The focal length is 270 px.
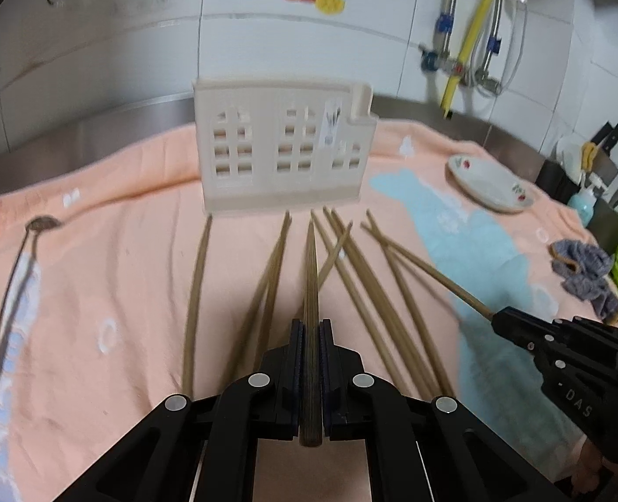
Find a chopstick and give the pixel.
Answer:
(311,282)

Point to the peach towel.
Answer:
(125, 282)

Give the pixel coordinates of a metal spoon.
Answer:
(44,223)

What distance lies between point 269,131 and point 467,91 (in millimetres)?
492

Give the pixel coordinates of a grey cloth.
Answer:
(584, 274)

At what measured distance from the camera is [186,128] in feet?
0.950

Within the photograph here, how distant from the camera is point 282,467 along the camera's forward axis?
0.384ft

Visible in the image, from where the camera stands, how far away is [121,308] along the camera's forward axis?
0.176 m

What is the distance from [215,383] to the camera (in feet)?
0.493

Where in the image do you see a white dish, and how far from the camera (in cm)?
(490, 184), 43.6 cm

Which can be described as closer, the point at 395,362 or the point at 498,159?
the point at 395,362

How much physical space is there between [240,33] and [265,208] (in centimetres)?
24.2

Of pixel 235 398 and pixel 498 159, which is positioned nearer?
pixel 235 398

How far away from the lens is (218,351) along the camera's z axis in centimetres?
16.8

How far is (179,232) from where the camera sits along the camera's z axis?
250mm

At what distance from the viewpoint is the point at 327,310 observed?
0.206m

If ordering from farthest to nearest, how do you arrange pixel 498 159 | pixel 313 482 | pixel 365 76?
1. pixel 498 159
2. pixel 365 76
3. pixel 313 482

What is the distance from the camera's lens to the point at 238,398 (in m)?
0.063

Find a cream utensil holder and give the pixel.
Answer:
(282, 147)

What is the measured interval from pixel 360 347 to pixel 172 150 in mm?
301

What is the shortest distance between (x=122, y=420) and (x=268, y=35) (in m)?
0.431

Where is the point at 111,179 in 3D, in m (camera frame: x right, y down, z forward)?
(-0.248, -0.092, 0.265)

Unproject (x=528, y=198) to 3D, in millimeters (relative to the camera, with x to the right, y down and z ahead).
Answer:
(413, -104, 379)
